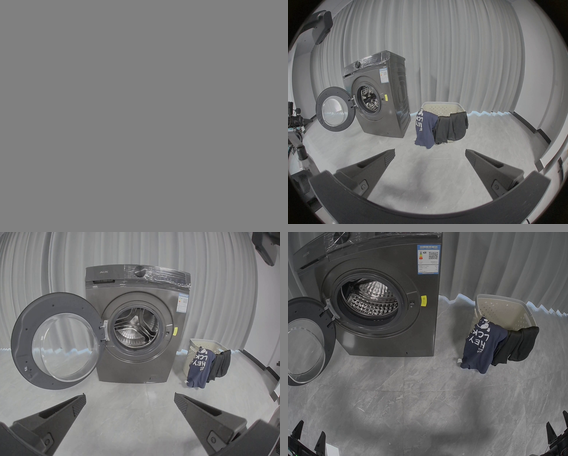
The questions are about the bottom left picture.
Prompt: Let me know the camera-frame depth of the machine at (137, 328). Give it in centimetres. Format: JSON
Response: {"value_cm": 87.6}

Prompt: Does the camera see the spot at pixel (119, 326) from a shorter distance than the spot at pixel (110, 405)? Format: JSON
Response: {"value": false}

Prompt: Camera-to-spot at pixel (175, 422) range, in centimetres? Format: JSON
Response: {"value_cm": 49.0}

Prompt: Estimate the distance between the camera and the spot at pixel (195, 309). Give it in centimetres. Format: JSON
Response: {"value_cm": 113.5}

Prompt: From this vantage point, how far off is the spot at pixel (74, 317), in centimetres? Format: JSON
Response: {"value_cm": 33.5}

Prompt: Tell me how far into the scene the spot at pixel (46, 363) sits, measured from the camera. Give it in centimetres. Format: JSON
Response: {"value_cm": 26.1}

